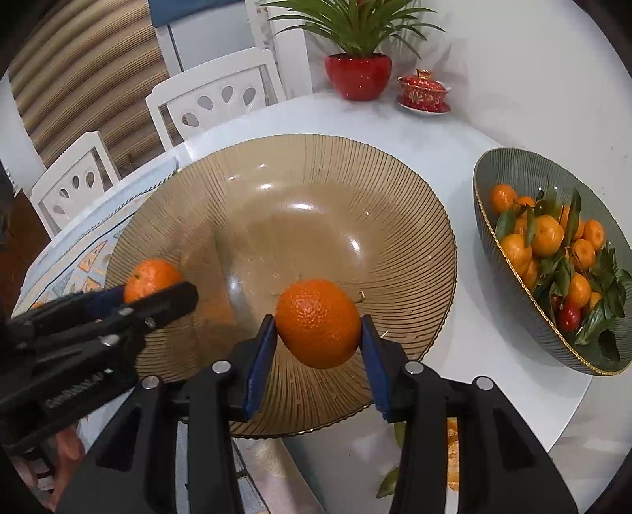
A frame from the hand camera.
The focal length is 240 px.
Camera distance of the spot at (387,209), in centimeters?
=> 21.4 cm
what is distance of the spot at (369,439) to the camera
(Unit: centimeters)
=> 13.6 cm
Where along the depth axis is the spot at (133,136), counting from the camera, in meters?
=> 1.194 m
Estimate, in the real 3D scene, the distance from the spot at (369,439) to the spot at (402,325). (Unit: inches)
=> 3.4 in
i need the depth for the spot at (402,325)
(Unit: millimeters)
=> 146 mm
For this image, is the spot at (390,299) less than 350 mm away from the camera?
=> Yes
